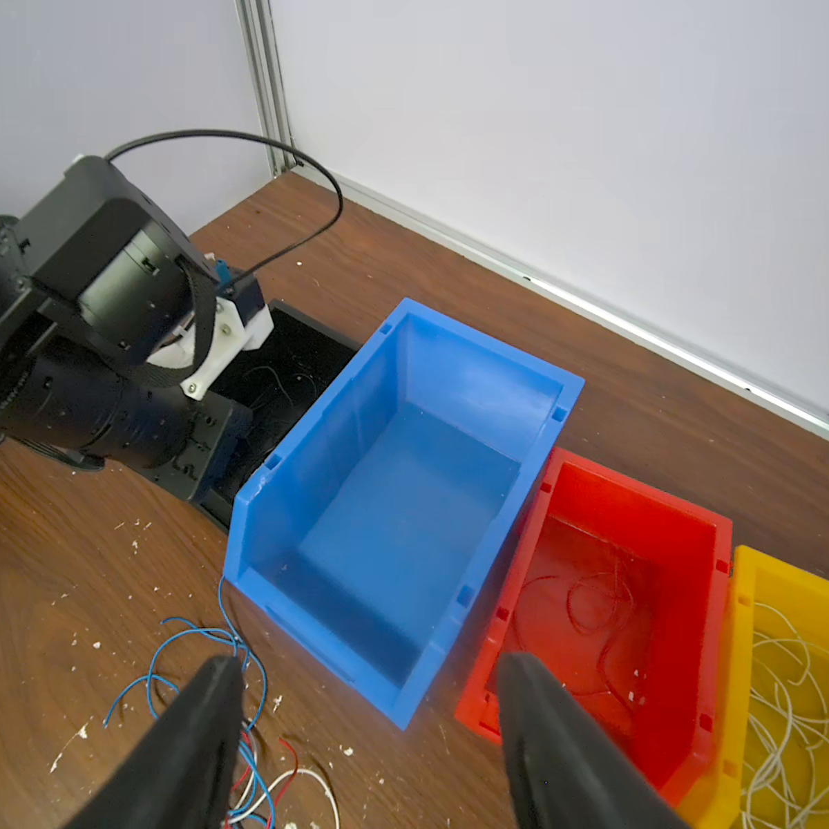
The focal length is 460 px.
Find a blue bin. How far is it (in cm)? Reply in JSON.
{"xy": [381, 502], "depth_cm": 41.8}
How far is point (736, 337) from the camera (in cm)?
45.5
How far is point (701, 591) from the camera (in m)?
0.304
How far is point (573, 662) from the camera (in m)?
0.342
